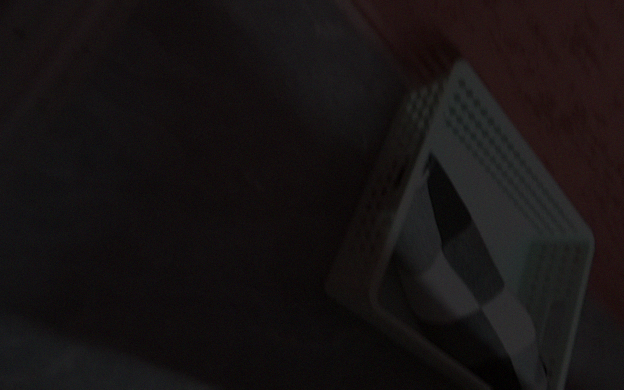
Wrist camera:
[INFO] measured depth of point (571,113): 487 millimeters
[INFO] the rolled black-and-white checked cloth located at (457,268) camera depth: 449 millimeters
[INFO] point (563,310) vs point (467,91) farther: point (563,310)
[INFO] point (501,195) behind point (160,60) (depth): 238 millimeters
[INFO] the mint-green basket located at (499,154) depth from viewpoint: 530 millimeters
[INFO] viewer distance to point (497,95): 515 millimeters
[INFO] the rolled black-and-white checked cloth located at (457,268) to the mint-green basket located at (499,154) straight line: 160 millimeters
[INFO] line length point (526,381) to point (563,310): 119 millimeters
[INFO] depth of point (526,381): 502 millimeters
